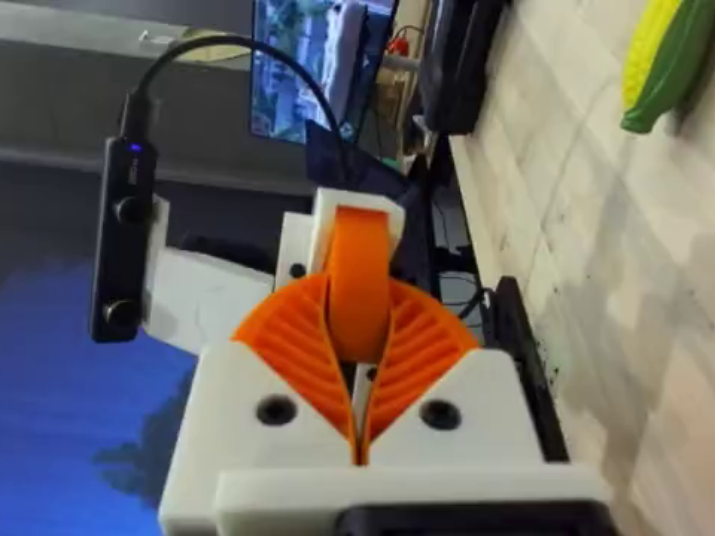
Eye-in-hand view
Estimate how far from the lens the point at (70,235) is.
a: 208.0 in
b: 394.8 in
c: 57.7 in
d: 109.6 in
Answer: d
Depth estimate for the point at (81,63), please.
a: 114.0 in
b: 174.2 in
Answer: a
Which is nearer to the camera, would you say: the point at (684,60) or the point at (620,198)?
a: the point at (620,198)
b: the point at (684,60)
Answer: b
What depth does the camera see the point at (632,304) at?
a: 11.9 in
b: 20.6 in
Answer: a
